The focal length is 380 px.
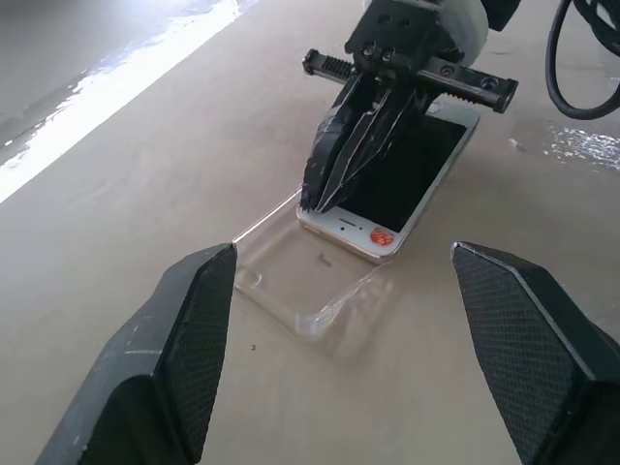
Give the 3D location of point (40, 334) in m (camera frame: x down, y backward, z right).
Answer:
(0.042, -0.156, -0.112)

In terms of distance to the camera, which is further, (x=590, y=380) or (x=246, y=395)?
(x=246, y=395)

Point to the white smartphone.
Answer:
[402,179]

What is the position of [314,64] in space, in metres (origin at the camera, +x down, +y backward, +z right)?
(-0.098, -0.218, 0.002)

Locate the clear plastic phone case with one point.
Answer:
[311, 281]

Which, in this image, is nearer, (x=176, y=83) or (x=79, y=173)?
(x=79, y=173)

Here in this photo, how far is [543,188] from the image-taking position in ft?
0.718

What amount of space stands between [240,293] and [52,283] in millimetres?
87

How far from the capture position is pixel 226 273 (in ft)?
0.310

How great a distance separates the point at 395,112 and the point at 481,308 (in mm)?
122

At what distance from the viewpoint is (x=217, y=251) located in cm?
9.2

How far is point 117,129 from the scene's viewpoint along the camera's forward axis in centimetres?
24.9

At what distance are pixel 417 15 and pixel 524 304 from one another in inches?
6.04

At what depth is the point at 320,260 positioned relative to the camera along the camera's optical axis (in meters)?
0.184

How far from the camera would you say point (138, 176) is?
219mm

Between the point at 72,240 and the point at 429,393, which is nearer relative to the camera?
the point at 429,393

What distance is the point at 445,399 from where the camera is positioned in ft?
0.469

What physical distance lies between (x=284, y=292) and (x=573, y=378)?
127 millimetres

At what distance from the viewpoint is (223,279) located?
0.299 feet
